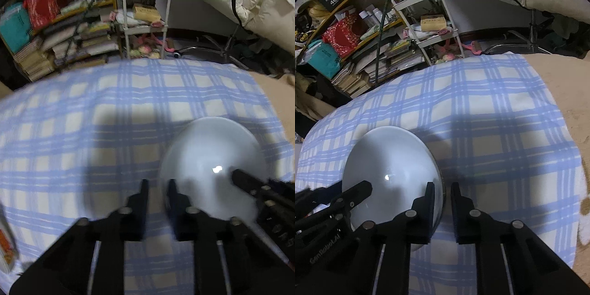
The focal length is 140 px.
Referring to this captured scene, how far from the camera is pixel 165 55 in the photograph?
0.768m

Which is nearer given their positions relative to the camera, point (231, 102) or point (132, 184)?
point (132, 184)

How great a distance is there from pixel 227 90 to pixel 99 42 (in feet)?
2.649

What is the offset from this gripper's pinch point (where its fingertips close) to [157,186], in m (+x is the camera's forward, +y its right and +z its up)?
(0.019, 0.001, -0.007)

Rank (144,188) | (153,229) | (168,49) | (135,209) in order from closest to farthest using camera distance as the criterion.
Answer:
(135,209)
(144,188)
(153,229)
(168,49)

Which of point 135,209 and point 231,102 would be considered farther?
point 231,102

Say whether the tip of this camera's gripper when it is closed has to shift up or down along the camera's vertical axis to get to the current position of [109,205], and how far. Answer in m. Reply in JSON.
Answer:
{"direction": "down", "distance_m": 0.028}

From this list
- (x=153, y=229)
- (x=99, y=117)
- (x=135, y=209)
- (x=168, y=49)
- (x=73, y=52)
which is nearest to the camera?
(x=135, y=209)

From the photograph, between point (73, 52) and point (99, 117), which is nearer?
point (99, 117)

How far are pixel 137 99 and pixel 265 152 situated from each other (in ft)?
0.652

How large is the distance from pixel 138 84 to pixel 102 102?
0.189 feet

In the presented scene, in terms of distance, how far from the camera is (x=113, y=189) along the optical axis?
5.75 inches

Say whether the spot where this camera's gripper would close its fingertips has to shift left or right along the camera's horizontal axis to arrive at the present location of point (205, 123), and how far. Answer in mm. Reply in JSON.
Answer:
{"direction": "right", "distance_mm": 41}

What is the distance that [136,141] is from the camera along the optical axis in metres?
0.165

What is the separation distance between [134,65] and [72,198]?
21.6cm

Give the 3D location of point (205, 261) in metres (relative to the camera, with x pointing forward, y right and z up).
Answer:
(0.040, 0.022, -0.047)

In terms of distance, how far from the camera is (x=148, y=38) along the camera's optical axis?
2.323ft

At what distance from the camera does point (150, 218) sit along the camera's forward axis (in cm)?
13.7

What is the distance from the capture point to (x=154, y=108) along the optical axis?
178mm

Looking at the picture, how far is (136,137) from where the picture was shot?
0.166 m

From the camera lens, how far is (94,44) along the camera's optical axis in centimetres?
62.2

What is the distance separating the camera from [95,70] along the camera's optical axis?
0.681 feet

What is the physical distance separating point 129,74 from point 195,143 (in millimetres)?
144

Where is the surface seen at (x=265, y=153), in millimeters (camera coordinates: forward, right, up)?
(147, 166, -8)

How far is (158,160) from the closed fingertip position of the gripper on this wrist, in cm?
3.5

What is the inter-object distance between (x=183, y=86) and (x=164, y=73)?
40 mm

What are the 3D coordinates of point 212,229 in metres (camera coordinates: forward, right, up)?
(0.059, 0.033, -0.043)
